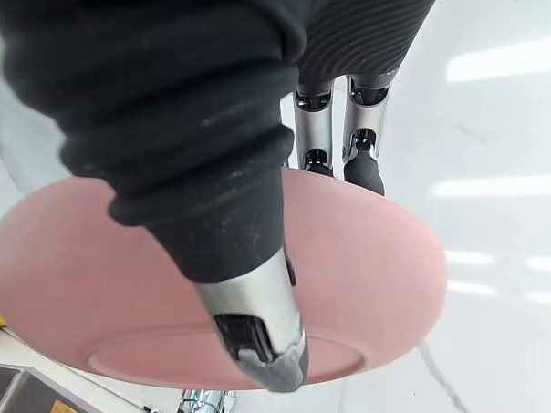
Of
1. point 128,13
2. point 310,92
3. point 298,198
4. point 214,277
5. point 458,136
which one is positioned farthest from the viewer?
point 458,136

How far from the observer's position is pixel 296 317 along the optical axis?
78mm

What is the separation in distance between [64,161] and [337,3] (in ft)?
0.213

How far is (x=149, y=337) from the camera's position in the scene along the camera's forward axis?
108 mm

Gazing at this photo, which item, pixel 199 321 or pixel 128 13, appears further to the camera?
pixel 199 321

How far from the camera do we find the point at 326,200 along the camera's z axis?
3.52 inches

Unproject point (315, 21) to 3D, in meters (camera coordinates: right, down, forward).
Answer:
(0.010, -0.045, 0.070)

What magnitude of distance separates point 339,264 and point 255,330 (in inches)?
1.53

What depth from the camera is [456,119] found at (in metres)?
0.519

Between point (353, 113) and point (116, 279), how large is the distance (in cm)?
13.1

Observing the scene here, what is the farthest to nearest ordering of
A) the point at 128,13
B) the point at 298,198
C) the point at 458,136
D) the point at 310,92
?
1. the point at 458,136
2. the point at 310,92
3. the point at 298,198
4. the point at 128,13

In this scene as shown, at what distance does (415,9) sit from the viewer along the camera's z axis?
0.071 meters

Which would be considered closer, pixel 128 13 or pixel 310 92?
pixel 128 13

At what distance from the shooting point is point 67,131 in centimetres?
4.7

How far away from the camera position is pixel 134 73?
0.040 metres

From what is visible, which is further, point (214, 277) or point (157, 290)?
point (157, 290)

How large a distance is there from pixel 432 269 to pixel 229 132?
0.112 meters

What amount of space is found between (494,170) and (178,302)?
549 millimetres

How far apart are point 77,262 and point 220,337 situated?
0.058 metres

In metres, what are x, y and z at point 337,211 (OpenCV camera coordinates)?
(0.020, 0.002, 0.090)

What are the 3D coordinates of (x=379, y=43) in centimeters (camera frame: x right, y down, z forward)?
(3.0, -4.7, 8.2)

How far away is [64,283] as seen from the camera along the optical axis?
0.312ft

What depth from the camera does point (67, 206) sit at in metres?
0.092
